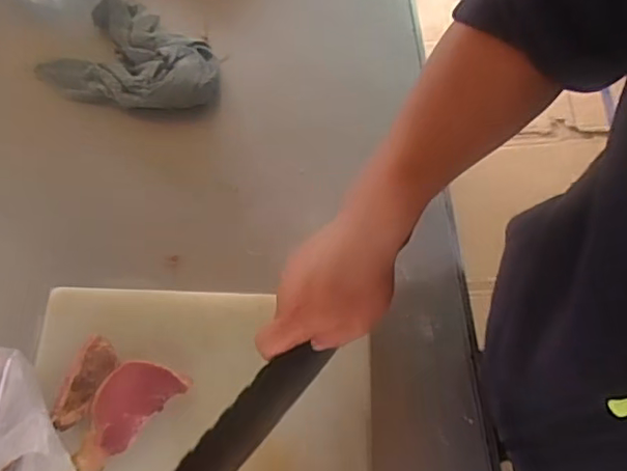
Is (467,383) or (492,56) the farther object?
(467,383)

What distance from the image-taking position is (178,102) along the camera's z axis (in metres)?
0.675

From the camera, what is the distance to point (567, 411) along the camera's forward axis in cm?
36.3

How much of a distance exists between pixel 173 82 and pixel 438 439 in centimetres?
45.7

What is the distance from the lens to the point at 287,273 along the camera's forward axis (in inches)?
18.21

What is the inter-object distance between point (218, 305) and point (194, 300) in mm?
25

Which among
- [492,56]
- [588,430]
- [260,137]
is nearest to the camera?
[588,430]

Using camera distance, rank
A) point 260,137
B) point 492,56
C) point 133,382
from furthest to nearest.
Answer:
point 260,137
point 133,382
point 492,56

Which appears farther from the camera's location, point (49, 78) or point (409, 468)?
point (49, 78)

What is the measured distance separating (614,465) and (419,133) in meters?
0.225

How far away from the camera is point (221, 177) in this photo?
0.663 meters

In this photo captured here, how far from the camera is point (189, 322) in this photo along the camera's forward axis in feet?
1.915

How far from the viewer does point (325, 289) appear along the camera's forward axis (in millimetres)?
445

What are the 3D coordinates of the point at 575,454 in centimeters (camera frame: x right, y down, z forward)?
(14.9, 12.5, 36.5)

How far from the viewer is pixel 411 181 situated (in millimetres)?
435

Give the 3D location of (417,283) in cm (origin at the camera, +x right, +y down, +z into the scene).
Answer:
(10.3, 4.7, 61.6)

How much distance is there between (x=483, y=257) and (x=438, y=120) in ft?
3.727

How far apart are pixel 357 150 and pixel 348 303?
0.272 metres

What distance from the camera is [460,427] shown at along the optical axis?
22.46 inches

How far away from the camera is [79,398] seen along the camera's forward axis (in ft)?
1.780

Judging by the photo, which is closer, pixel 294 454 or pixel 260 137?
pixel 294 454

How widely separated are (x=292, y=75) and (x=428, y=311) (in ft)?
1.004

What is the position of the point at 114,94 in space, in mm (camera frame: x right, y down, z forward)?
(-233, -164, 679)
